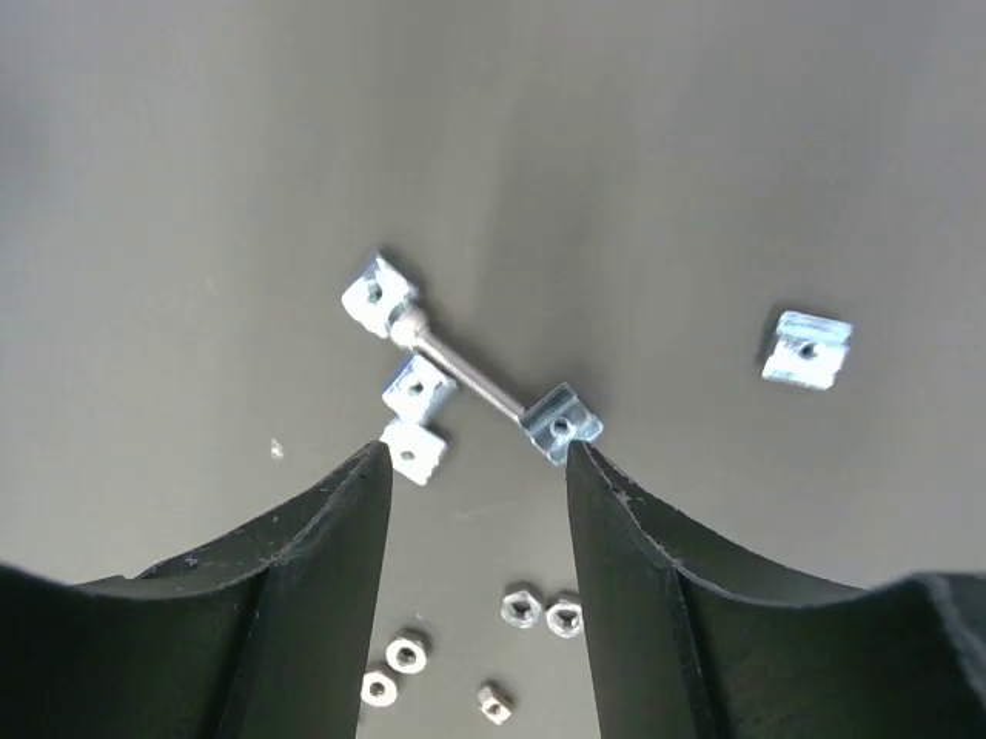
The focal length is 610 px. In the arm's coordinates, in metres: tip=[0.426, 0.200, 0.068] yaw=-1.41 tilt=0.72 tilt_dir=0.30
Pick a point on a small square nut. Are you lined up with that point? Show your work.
Small square nut: pixel (419, 391)
Going straight down, the gripper lands at: (497, 414)
Offset right in the image ≈ -0.025 m
Offset up in the image ≈ 0.007 m
Image right, in the arm's axes = (cos(yaw), sin(yaw)) = (cos(-1.41), sin(-1.41)) = (0.160, -0.987)
Image up, in the arm's axes = (-sin(yaw), cos(yaw)) = (0.987, 0.160)
Move = offset right * image right + offset up * image up = -0.025 * (0.160, -0.987) + 0.007 * (0.987, 0.160) = (0.003, 0.026) m
New position = tip + move = (0.426, 0.200) + (0.003, 0.026) = (0.429, 0.226) m
Length of the move = sqrt(0.003^2 + 0.026^2) = 0.026 m
Lined up (within 0.02 m)? 0.026 >= 0.02, so no
